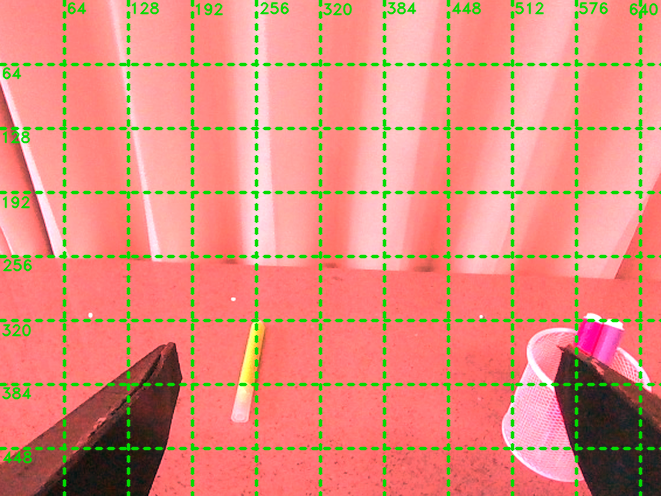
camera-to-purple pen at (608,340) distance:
35 cm.
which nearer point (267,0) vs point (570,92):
Point (267,0).
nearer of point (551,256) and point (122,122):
Point (122,122).
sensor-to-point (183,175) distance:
60 cm.
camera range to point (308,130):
56 cm.
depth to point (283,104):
53 cm.
